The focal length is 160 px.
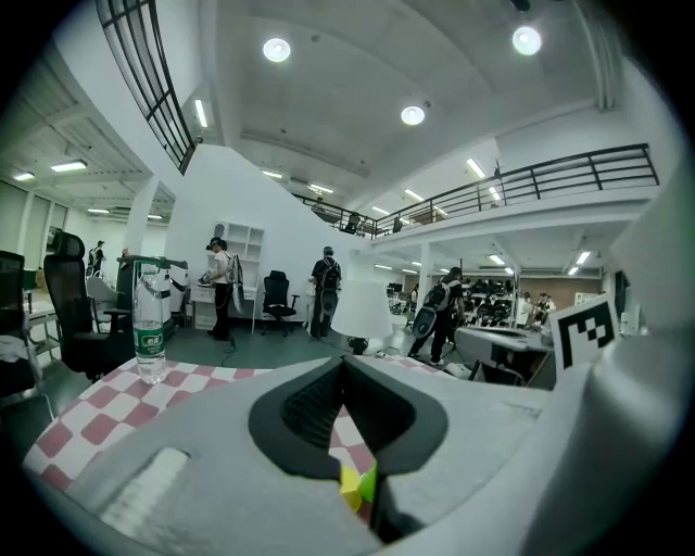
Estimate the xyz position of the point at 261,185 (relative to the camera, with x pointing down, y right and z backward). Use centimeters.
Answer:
(-187.7, -167.9, -298.5)

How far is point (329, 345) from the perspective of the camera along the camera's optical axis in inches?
105.62

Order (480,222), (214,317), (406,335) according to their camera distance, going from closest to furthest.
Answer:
(214,317)
(480,222)
(406,335)

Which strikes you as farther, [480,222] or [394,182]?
[394,182]

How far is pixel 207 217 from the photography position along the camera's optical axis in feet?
8.34

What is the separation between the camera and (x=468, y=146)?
2.87 meters

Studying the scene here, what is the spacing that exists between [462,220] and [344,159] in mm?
5105

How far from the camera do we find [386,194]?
7121 millimetres

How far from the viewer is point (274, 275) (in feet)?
10.24

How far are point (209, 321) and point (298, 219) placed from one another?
2.61 m

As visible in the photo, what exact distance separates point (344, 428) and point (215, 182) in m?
4.06

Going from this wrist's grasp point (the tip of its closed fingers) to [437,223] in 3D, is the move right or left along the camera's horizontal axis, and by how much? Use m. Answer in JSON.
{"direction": "right", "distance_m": 2.294}

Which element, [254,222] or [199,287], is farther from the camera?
[254,222]

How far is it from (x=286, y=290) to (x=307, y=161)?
5.73 metres

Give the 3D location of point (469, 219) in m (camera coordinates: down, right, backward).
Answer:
(-1.149, 2.650, -2.826)

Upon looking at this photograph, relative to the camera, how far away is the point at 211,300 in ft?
6.83

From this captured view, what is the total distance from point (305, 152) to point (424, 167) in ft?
14.13

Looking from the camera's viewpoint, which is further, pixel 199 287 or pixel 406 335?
pixel 406 335

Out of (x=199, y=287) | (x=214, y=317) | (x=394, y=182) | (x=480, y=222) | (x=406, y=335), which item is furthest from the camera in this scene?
(x=394, y=182)

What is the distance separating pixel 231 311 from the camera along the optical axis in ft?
9.39

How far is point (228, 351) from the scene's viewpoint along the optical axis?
5.955 ft

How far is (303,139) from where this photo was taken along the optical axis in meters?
4.91

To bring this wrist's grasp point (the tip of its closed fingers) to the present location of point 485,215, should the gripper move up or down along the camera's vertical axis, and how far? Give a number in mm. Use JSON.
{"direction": "up", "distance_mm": 1220}

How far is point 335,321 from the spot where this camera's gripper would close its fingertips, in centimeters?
43.8

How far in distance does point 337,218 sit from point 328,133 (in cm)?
305.4

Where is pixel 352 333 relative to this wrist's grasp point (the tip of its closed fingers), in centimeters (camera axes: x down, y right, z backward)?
(12.1, 2.3, -36.1)

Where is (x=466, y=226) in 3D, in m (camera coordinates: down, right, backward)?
(-1.045, 2.663, -2.962)
